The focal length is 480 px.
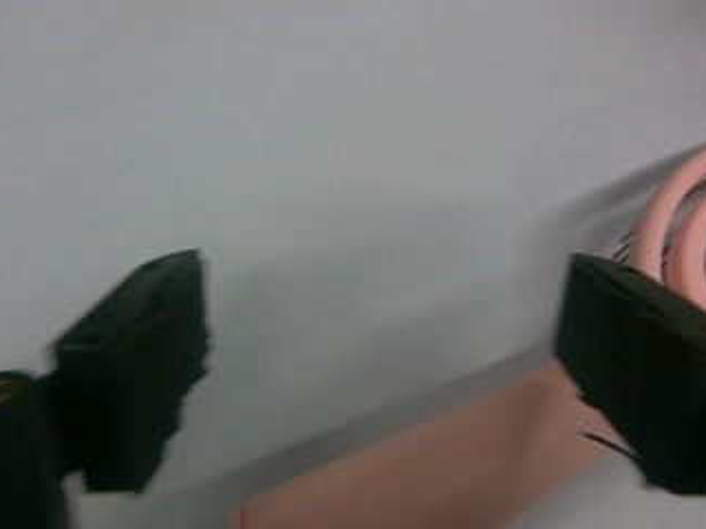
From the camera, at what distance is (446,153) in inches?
6.66

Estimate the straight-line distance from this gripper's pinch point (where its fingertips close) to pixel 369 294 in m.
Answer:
0.031

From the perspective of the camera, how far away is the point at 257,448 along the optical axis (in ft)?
0.411

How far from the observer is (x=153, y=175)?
0.546ft

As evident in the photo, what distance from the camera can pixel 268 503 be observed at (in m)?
0.091

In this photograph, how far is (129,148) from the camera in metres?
0.172

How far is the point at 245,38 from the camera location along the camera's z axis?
0.650 feet

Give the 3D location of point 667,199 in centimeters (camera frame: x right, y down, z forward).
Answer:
(7.7, -1.6, 12.0)

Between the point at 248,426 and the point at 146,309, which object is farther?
the point at 248,426

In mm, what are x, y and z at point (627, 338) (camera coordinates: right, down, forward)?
(44, 12, 77)

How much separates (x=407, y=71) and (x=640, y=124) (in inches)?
3.42

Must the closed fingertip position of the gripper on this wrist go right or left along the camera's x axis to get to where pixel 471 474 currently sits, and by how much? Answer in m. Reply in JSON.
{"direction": "right", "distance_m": 0.018}

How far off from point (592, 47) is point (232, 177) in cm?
15.0

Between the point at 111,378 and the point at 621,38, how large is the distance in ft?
0.720

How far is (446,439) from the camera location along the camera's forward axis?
0.099 m

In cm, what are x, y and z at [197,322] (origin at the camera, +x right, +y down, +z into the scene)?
(-2.9, 1.1, 8.8)

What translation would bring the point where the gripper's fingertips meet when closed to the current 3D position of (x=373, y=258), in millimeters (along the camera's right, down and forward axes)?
(1, -9, 37)

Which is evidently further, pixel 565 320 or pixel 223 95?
pixel 223 95

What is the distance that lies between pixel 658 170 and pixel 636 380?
118 mm

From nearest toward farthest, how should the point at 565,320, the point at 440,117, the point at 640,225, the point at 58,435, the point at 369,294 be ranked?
the point at 58,435, the point at 565,320, the point at 640,225, the point at 369,294, the point at 440,117

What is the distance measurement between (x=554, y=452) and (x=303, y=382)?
0.213 feet

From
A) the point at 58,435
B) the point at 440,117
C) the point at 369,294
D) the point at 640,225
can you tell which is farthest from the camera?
the point at 440,117

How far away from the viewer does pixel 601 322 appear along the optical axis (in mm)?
84

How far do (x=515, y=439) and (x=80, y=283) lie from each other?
0.132m

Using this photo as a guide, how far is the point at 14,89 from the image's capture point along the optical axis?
0.612ft

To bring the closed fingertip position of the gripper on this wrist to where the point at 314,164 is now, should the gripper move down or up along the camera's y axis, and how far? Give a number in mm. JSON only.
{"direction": "up", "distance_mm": 43}
